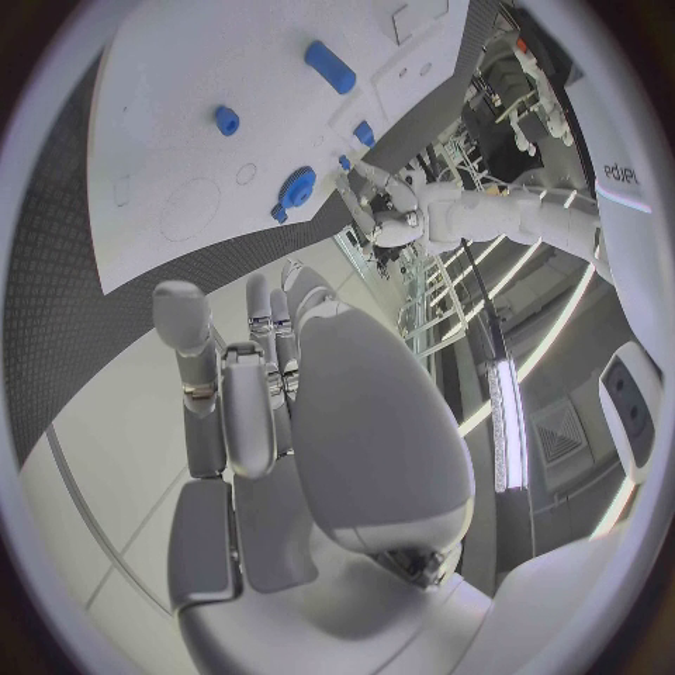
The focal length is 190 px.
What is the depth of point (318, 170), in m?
0.238
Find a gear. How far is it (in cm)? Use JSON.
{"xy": [296, 187], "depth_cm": 21.8}
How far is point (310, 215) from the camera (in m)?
0.359
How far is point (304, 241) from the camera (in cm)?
48.6
